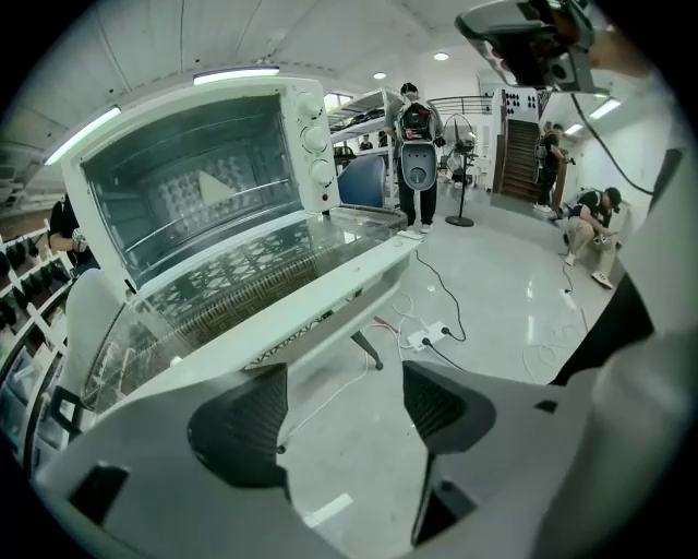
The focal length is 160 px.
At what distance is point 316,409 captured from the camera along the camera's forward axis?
1.870ft

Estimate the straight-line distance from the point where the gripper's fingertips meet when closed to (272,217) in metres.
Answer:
0.30

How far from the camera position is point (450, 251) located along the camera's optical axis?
145.2 centimetres

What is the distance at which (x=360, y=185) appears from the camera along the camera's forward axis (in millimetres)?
1041

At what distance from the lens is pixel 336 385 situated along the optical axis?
646mm

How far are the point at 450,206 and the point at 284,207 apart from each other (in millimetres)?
3036

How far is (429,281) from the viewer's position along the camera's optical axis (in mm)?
1127

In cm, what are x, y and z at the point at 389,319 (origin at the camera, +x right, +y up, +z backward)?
(22.9, -21.4, -88.9)

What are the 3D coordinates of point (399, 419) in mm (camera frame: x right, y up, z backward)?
(192, -525, -497)

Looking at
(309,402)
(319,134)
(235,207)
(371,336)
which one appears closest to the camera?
(319,134)

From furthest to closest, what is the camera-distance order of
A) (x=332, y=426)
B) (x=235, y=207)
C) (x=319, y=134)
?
(x=332, y=426) > (x=235, y=207) > (x=319, y=134)

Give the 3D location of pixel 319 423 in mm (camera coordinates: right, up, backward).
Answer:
(-118, -564, -526)

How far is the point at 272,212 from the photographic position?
297 millimetres

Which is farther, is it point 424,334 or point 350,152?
point 350,152

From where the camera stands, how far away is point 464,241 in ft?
5.26

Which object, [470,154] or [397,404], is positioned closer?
[397,404]

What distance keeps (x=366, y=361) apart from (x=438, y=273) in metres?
0.89

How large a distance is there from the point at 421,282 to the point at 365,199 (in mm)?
708

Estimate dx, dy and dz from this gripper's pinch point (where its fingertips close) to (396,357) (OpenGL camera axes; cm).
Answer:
(21.3, -30.2, -59.6)

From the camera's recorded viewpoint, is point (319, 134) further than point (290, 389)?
No

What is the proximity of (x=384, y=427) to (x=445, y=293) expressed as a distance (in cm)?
86.3

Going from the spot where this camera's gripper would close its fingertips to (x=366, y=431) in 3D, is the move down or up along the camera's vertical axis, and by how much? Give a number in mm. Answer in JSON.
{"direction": "down", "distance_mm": 509}

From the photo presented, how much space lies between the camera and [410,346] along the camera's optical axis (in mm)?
729

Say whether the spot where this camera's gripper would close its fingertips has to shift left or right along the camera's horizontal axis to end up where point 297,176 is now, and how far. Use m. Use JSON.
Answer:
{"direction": "left", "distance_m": 0.097}

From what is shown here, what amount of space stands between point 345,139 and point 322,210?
3.89 metres

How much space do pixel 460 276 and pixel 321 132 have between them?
4.260 ft

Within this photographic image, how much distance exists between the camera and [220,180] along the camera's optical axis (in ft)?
0.93
